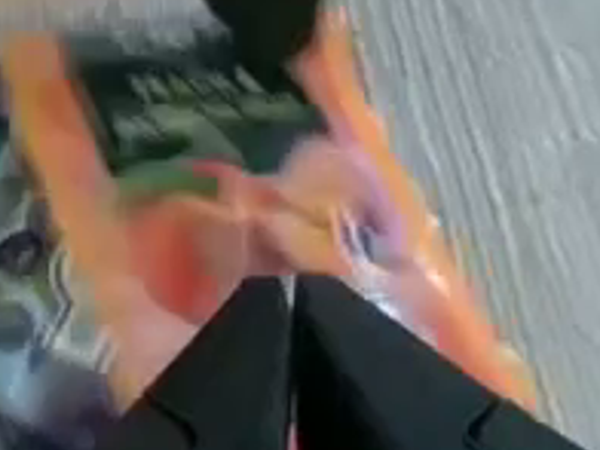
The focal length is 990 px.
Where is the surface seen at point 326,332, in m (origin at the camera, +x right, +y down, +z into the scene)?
(0.002, 0.010, 0.091)

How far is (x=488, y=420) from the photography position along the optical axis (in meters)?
0.074

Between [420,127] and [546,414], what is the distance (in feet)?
0.182

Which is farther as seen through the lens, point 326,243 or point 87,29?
point 87,29

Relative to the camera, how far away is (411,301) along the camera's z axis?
0.155 meters

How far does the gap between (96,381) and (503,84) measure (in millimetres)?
93

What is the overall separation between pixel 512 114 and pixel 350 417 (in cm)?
11.4

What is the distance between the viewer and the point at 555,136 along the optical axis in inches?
7.20

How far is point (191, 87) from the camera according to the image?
0.169m

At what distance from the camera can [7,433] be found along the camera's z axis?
0.151 metres

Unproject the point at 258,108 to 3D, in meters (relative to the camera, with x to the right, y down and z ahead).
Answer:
(-0.007, -0.020, 0.168)

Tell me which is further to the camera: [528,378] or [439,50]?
[439,50]

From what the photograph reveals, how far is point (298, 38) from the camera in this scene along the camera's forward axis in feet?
0.548

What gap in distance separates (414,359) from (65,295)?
0.295 ft

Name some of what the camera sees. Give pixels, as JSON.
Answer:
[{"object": "packet", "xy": [243, 185]}]

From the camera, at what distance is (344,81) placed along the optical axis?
180mm

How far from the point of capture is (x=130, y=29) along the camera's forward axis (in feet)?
0.641
